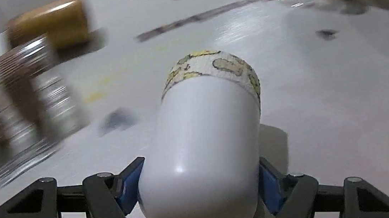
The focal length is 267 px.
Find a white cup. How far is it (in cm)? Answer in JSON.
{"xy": [205, 144], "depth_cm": 10.5}
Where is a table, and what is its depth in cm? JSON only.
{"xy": [326, 91], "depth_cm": 21.6}
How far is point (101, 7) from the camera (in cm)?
45.3
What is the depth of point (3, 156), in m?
0.204
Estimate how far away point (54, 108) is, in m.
0.248
